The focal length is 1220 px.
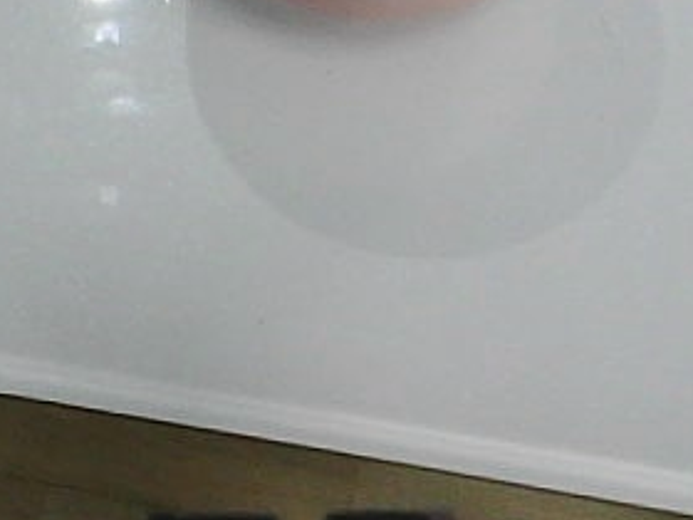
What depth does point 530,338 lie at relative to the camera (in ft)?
1.06

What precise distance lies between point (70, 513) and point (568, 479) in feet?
2.66

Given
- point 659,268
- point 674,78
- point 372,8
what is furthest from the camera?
point 674,78

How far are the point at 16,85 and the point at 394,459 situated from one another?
150 mm

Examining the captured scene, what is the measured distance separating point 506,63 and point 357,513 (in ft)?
0.86

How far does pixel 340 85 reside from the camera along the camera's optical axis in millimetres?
349

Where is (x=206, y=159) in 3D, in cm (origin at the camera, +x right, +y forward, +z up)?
(-3.9, 33.8, 2.8)

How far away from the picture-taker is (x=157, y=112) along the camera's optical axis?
343 millimetres

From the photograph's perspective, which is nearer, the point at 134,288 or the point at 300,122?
the point at 134,288

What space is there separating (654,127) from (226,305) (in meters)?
0.13

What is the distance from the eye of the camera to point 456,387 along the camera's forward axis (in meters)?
0.32

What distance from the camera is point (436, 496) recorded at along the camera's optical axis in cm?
106.5

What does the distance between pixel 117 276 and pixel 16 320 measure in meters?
0.03

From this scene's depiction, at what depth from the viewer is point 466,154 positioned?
34.1 centimetres

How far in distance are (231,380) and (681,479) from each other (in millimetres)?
116

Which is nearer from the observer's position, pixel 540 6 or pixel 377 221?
pixel 377 221

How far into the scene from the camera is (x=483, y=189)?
1.108 feet

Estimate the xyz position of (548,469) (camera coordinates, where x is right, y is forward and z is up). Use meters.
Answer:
(0.051, 0.310, -0.053)

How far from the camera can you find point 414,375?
0.32 m

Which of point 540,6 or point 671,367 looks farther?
point 540,6

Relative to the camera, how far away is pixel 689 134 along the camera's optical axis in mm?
346

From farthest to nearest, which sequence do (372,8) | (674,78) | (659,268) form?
(674,78)
(659,268)
(372,8)

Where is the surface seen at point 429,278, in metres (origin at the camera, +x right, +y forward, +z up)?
(0.022, 0.327, -0.005)
